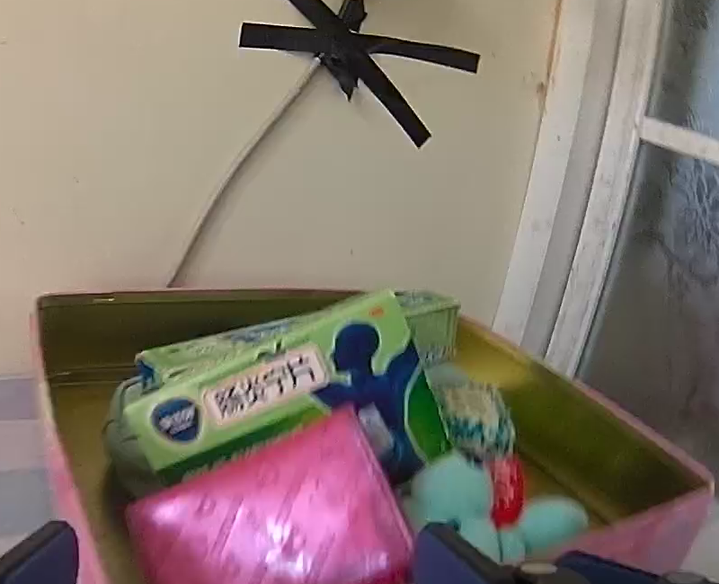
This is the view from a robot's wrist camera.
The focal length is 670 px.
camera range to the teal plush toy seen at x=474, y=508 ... 26.5 cm
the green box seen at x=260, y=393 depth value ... 27.5 cm
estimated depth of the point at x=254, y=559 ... 22.3 cm
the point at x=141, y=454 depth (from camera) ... 27.5 cm
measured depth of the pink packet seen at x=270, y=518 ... 23.1 cm
